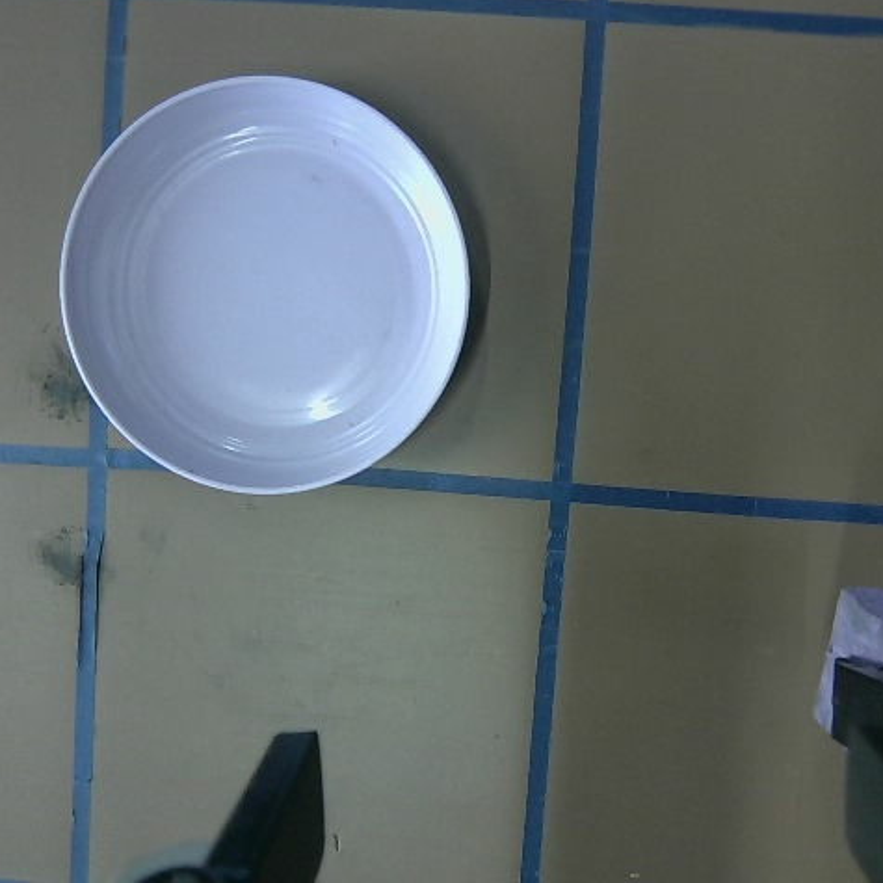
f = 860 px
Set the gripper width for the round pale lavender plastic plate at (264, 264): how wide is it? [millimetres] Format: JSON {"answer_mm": 196}
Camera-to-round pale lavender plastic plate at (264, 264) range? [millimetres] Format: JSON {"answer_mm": 431}
